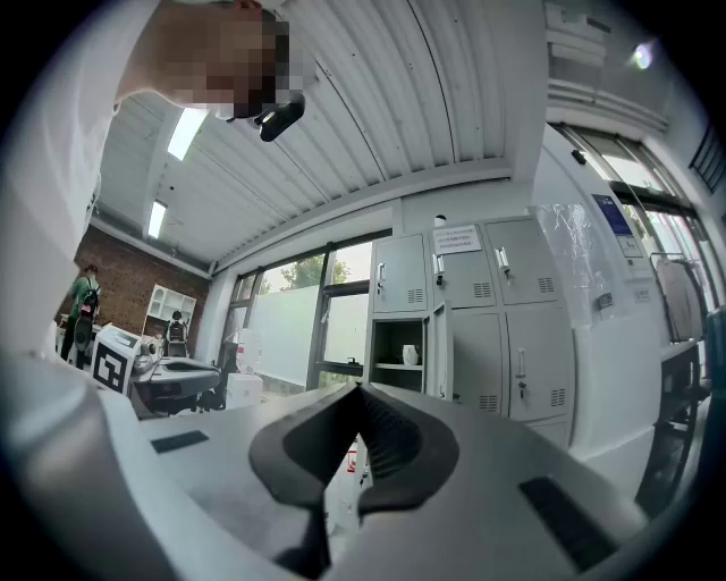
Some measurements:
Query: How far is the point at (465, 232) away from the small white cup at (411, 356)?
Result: approx 0.660 metres
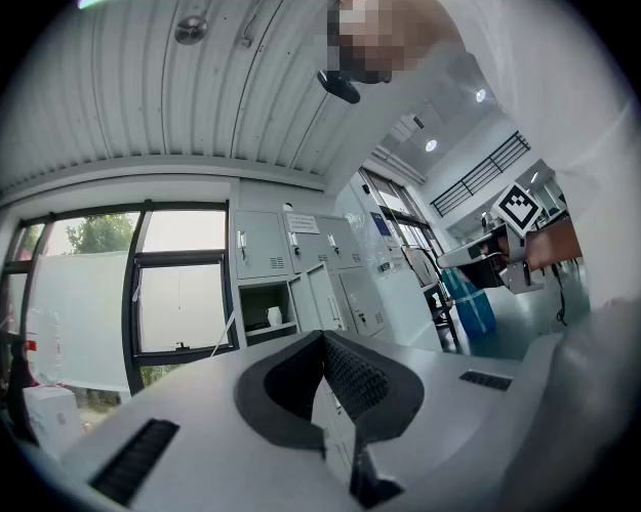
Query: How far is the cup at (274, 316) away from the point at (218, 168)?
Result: approx 1.597 metres
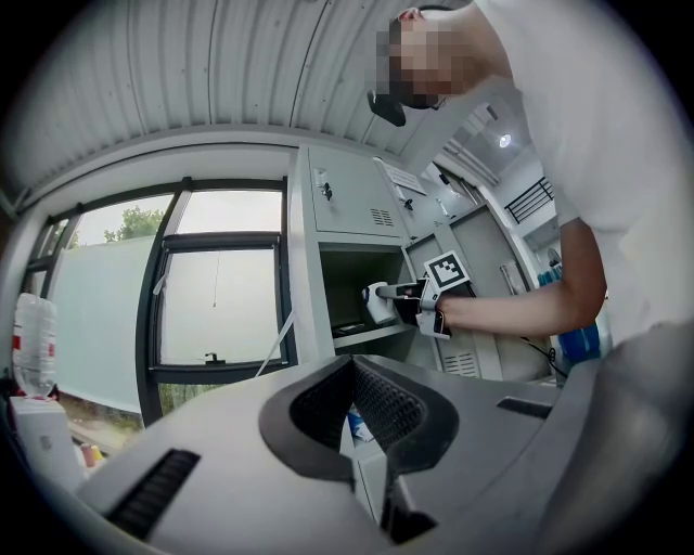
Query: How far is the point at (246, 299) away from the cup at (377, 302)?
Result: approx 0.844 metres
